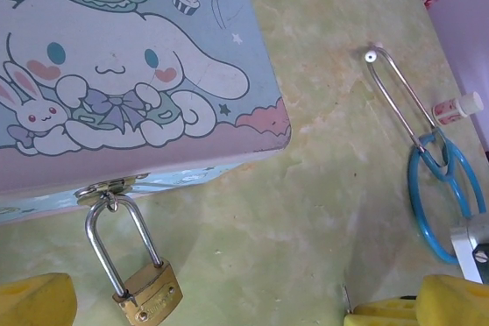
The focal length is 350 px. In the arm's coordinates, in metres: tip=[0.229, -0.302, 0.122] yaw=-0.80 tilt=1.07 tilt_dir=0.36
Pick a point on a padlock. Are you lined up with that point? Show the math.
Padlock: pixel (148, 296)
Going straight down, the gripper lands at: (136, 286)
Offset right in the picture ≈ 0.006 m
Offset up in the picture ≈ -0.003 m
Picture right, in the arm's axes = (cos(yaw), sin(yaw)) = (cos(-0.80), sin(-0.80)) = (0.697, -0.717)
Picture up, in the arm's axes = (-sin(yaw), cos(yaw)) = (0.717, 0.697)
Move = offset right × picture right + offset up × picture up = 0.006 × (0.697, -0.717) + (-0.003) × (0.717, 0.697) = (0.002, -0.006) m
New position = tip + move = (0.229, -0.302) + (0.002, -0.006) = (0.231, -0.308) m
Length of the move = √(0.002² + (-0.006)²) = 0.006 m
Lined up (within 0.02 m)? 0.006 < 0.02, so yes
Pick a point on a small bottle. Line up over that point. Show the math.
Small bottle: pixel (450, 110)
Going straight down, the gripper lands at: (136, 286)
Offset right in the picture ≈ 0.375 m
Offset up in the picture ≈ 0.235 m
Picture right, in the arm's axes = (cos(yaw), sin(yaw)) = (cos(-0.80), sin(-0.80)) = (0.697, -0.717)
Picture up, in the arm's axes = (-sin(yaw), cos(yaw)) = (0.717, 0.697)
Move = offset right × picture right + offset up × picture up = 0.375 × (0.697, -0.717) + 0.235 × (0.717, 0.697) = (0.430, -0.105) m
New position = tip + move = (0.229, -0.302) + (0.430, -0.105) = (0.659, -0.407) m
Length of the move = √(0.430² + (-0.105)²) = 0.443 m
Lined up before the move (within 0.02 m)? 0.443 ≥ 0.02, so no
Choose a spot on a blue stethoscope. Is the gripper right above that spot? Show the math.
Blue stethoscope: pixel (452, 154)
Going straight down, the gripper lands at: (136, 286)
Offset right in the picture ≈ 0.383 m
Offset up in the picture ≈ 0.181 m
Picture right, in the arm's axes = (cos(yaw), sin(yaw)) = (cos(-0.80), sin(-0.80)) = (0.697, -0.717)
Picture up, in the arm's axes = (-sin(yaw), cos(yaw)) = (0.717, 0.697)
Move = offset right × picture right + offset up × picture up = 0.383 × (0.697, -0.717) + 0.181 × (0.717, 0.697) = (0.397, -0.148) m
New position = tip + move = (0.229, -0.302) + (0.397, -0.148) = (0.626, -0.450) m
Length of the move = √(0.397² + (-0.148)²) = 0.424 m
Lined up (within 0.02 m)? 0.424 ≥ 0.02, so no
